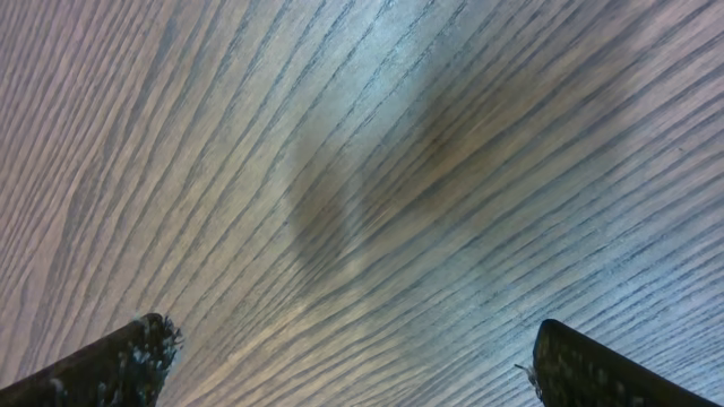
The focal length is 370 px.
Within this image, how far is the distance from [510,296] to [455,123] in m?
0.076

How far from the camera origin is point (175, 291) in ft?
0.648

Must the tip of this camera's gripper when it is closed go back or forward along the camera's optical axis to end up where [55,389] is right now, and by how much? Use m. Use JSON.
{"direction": "back", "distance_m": 0.035}

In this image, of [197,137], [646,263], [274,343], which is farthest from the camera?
[274,343]

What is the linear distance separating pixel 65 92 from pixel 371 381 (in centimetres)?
20.6

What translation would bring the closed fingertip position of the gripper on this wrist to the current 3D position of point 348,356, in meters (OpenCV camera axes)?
(-0.005, 0.043, 0.089)

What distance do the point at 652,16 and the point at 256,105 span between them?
14.1 cm

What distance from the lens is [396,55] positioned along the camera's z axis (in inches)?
5.29

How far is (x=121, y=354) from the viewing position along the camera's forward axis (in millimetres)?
73

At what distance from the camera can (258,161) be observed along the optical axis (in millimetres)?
161

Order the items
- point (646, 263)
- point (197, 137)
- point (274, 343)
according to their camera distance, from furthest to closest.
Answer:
point (274, 343), point (197, 137), point (646, 263)

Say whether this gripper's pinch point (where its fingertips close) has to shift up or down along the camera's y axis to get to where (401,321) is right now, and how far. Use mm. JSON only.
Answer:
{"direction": "down", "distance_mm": 21}

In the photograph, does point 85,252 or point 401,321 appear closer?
point 401,321

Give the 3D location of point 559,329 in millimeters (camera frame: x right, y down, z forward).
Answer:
(47, 30, 86)

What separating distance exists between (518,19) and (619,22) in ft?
0.099

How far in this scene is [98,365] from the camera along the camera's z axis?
0.067 m

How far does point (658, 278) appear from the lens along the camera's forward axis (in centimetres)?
13.7

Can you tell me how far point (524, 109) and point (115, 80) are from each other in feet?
0.571

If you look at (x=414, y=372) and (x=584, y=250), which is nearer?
(x=584, y=250)

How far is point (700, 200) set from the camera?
12.6cm

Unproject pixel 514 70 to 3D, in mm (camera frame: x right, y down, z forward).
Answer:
(54, -46, 127)

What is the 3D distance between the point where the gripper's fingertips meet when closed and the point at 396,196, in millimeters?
69

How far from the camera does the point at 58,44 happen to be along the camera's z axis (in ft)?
0.546

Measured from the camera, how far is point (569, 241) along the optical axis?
14.1 cm

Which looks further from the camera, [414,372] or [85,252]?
[85,252]

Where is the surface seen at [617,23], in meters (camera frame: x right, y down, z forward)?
(0.082, -0.057, 0.116)

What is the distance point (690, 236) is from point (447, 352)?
10.4cm
